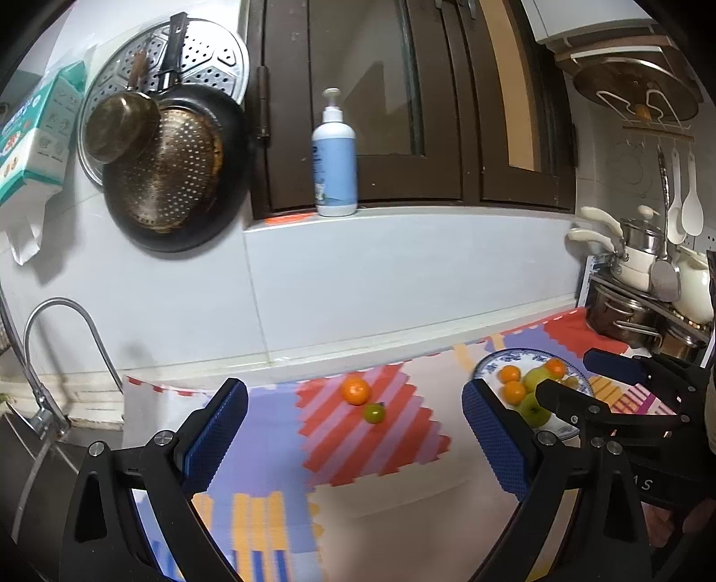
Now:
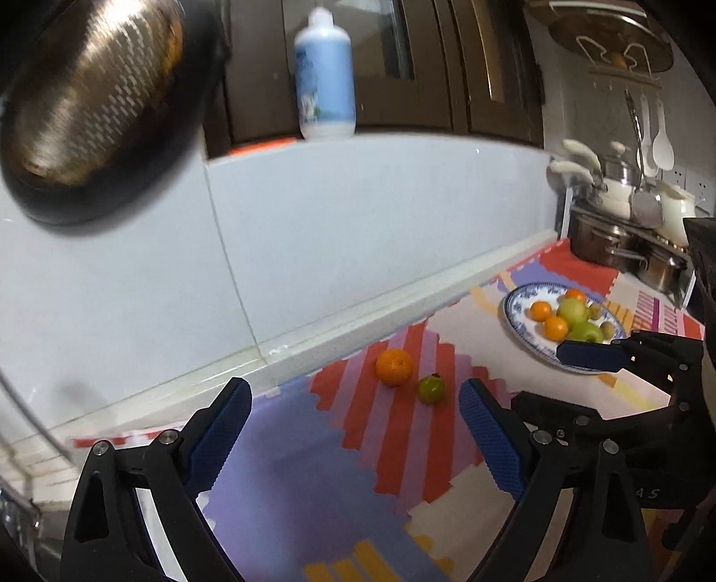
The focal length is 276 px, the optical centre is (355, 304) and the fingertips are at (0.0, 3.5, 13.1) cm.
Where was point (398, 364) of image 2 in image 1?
[356, 390]
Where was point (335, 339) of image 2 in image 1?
[323, 361]
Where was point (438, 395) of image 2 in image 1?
[378, 418]
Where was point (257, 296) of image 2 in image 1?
[272, 321]
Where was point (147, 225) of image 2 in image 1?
[205, 262]
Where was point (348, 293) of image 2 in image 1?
[343, 330]
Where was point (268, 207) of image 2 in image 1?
[284, 264]
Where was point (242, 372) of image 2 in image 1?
[252, 368]
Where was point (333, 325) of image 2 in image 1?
[325, 351]
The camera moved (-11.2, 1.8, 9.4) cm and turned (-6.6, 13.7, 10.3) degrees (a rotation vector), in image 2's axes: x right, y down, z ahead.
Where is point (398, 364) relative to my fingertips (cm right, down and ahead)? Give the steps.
Same point in image 1: (356, 390)
Lens distortion: small
With the camera's turn undone = (356, 390) rotated by (6.6, -13.7, -10.3) degrees = (303, 362)
Shift in x = 303 − 398 = -95 px
Pixels from centre = 303 − 355 = -52 px
Depth = (focal length × move right − pixels from centre × move ahead) / shift = (276 × (-11.2) − (-52) × 9.4) / (-95) = (-3091.2 − (-488.8)) / (-95) = -2602.4 / (-95) = 27.4 cm
Right of the camera ≈ 4.5 cm
Down from the camera ≈ 6.1 cm
Offset = (right, down, depth) − fingertips = (4.5, 6.1, 27.4) − (0.0, 3.5, 13.1) = (4.5, 2.6, 14.3) cm
Would closing now pinch that exact spot? no
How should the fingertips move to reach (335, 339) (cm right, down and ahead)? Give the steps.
Same point in image 1: (323, 361)
Lens distortion: small
With the camera's turn undone = (323, 361) rotated by (6.6, -13.7, -10.3) degrees = (263, 342)
Shift in x = 263 − 335 = -72 px
Pixels from centre = 263 − 355 = -92 px
Depth = (focal length × move right − pixels from centre × move ahead) / shift = (276 × (-11.2) − (-92) × 9.4) / (-72) = (-3091.2 − (-864.8)) / (-72) = -2226.4 / (-72) = 30.9 cm
Right of the camera = (x − centre x) × depth / focal length = (335 − 355) × 30.9 / 276 = -2.2 cm
Down from the camera = (y − centre y) × depth / focal length = (339 − 304) × 30.9 / 276 = 3.9 cm
Offset = (right, down, depth) − fingertips = (-2.2, 3.9, 30.9) − (0.0, 3.5, 13.1) = (-2.2, 0.4, 17.8) cm
Would closing now pinch that exact spot? no
